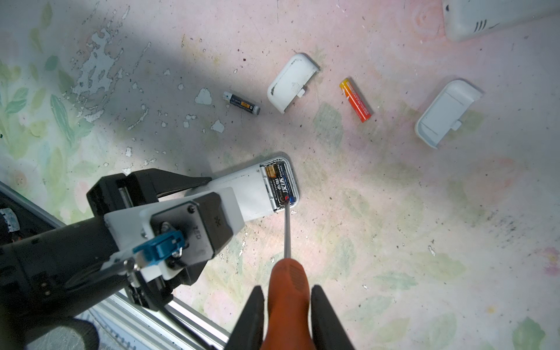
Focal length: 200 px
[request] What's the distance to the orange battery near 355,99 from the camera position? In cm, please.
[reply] 19.4 cm.
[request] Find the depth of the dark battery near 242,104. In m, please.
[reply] 0.214 m.
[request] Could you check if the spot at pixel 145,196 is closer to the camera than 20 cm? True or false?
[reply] True.
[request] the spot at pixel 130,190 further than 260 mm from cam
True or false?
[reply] False.
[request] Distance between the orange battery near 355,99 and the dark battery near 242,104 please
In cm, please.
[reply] 11.6 cm.
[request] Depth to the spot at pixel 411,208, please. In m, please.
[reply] 0.207 m.
